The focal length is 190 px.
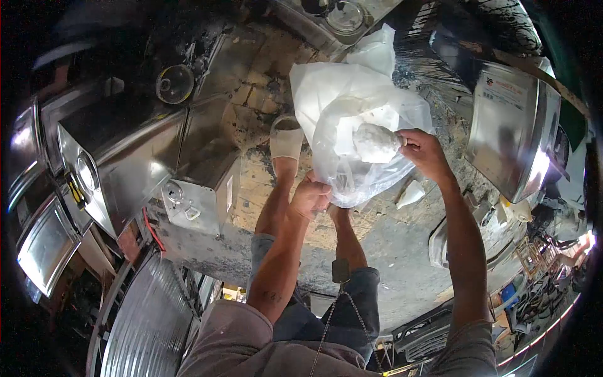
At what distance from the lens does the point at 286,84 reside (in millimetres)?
618

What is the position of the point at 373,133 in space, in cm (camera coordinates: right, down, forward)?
(13.6, -10.3, 35.1)

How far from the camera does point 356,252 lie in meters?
0.68

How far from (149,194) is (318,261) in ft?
3.94

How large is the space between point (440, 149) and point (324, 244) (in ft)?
2.94

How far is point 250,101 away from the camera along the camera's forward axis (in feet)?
2.19

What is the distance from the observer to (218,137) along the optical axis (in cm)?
71.0

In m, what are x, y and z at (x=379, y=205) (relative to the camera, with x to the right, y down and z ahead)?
(0.379, 0.094, 0.908)

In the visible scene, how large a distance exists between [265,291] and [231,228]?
78.3 cm

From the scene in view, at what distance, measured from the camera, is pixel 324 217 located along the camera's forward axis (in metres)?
0.97

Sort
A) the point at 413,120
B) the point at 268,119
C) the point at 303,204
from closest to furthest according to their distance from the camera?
the point at 303,204
the point at 413,120
the point at 268,119

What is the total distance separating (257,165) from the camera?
0.82m

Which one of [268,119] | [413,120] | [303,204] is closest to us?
[303,204]

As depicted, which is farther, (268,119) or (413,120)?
(268,119)

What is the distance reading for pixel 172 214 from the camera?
61.4 cm

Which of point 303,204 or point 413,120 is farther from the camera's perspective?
point 413,120

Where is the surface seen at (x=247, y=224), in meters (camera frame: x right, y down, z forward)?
(-0.305, 0.208, 1.008)

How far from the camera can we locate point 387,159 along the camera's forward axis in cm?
35.6

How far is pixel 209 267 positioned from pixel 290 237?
1.31 meters

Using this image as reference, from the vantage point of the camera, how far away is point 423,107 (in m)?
0.40

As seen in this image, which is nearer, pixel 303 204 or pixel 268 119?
pixel 303 204

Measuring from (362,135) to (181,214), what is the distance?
655 millimetres

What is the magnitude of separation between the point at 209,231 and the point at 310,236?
1.909 feet
